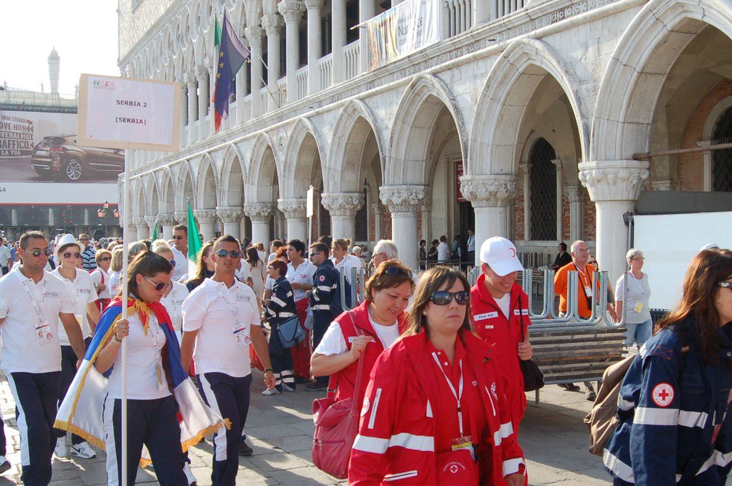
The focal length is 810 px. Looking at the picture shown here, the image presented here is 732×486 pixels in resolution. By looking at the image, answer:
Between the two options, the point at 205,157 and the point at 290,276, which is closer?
the point at 290,276

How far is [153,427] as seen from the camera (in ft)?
14.4

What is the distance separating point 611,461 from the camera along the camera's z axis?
9.72ft

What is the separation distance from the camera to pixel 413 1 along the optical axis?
49.1ft

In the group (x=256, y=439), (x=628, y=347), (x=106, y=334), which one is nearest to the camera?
(x=106, y=334)

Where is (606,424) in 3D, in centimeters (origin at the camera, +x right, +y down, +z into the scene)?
(103, 78, 337)

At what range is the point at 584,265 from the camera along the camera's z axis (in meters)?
8.83

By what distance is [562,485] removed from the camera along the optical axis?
5444 millimetres

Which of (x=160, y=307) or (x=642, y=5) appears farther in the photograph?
(x=642, y=5)

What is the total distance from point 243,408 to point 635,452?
3248 mm

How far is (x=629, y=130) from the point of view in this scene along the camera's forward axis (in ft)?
34.4

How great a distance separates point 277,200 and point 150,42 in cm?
1748

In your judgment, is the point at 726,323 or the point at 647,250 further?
the point at 647,250

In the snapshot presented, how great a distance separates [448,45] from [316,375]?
10792mm

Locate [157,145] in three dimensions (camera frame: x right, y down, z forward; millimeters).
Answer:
(-1246, -583, 4937)

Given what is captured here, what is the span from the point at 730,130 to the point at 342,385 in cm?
1178

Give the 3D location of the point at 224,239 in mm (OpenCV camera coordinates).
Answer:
(-958, -25, 5564)

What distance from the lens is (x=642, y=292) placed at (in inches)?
332

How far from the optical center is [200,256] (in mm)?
6014

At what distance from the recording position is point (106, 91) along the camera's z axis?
4686mm

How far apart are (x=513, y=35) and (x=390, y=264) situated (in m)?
9.18

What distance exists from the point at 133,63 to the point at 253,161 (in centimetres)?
2004

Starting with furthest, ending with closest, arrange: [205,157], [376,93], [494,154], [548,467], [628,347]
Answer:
[205,157] > [376,93] > [494,154] > [628,347] > [548,467]
